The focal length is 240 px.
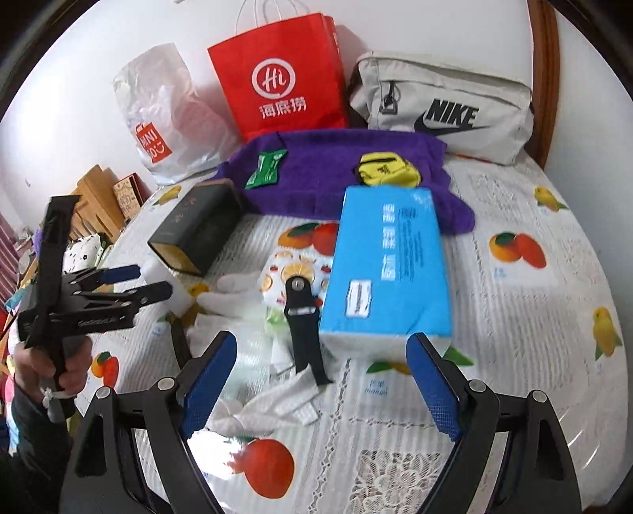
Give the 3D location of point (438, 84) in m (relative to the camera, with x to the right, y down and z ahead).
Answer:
(0.194, -0.306, 0.281)

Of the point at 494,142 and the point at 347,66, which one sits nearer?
the point at 494,142

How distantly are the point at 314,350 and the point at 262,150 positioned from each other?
40.8cm

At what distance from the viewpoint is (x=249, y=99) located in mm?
381

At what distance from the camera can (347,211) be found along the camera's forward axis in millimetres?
214

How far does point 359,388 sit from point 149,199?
0.618 metres

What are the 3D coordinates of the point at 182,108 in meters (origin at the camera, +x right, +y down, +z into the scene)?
(-0.274, -0.316, 0.343)

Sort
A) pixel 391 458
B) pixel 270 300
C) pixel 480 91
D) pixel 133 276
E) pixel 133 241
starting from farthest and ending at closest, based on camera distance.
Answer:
pixel 133 241
pixel 480 91
pixel 133 276
pixel 270 300
pixel 391 458

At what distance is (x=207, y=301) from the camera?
0.229 meters

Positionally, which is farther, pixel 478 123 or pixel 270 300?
pixel 478 123

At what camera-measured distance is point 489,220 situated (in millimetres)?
248

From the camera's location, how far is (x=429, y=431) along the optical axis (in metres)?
0.137

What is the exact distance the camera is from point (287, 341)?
19.6 cm

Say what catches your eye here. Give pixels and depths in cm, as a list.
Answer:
- purple towel (340, 173): 34.9 cm
- black strap (302, 324): 18.5 cm
- blue tissue pack (389, 265): 16.5 cm
- red paper bag (281, 75): 33.6 cm
- green packet (266, 169): 39.2 cm
- grey Nike bag (443, 107): 29.7 cm

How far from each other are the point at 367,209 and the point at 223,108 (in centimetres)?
47.6

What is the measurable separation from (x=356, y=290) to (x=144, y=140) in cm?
53.6

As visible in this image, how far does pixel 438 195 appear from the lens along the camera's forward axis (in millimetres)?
236

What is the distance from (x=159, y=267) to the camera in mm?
216
